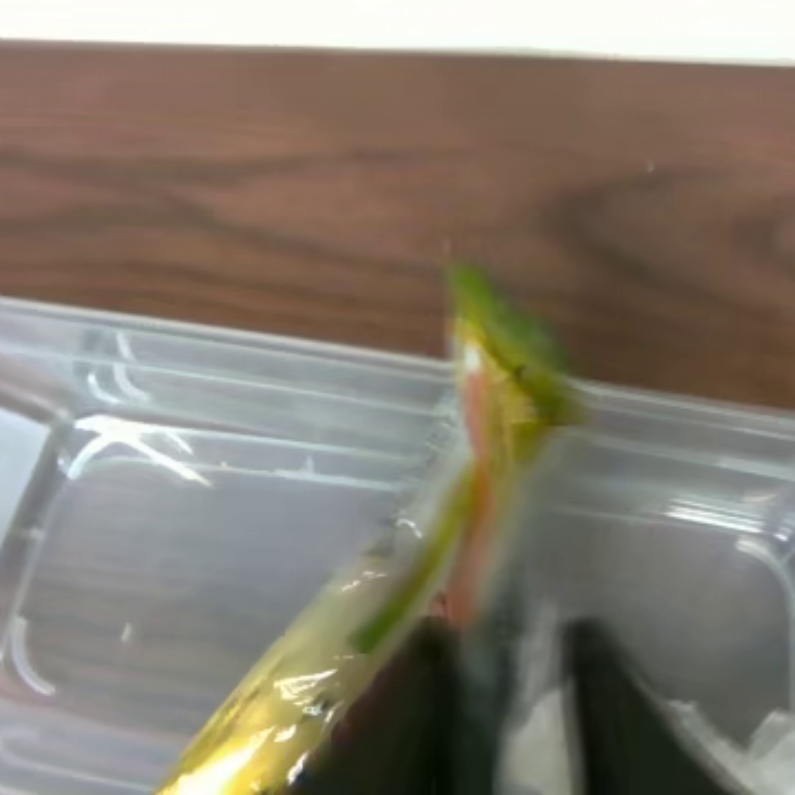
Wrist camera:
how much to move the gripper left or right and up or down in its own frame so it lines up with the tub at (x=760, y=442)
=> Move 0.101 metres to the right and 0.066 metres down.
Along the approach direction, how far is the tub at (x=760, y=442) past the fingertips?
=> Around 0.174 metres to go.
